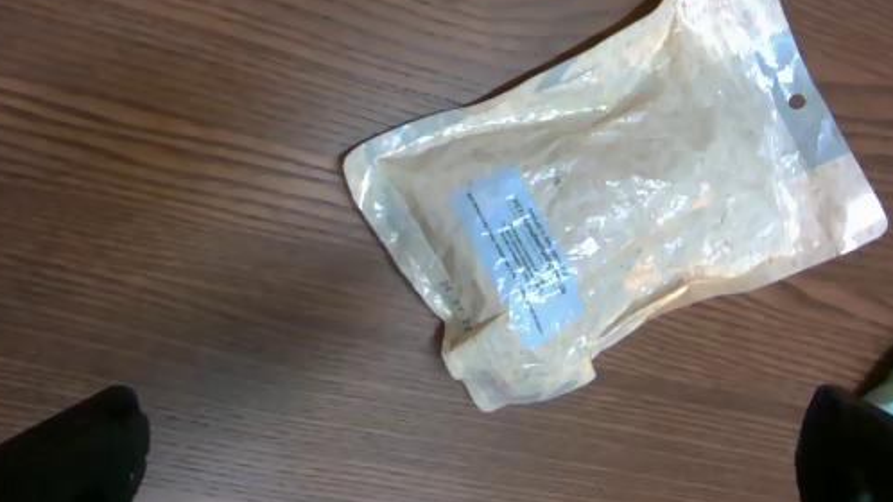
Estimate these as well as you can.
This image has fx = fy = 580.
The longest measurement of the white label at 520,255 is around eight centimetres.
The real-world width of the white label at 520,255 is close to three centimetres.
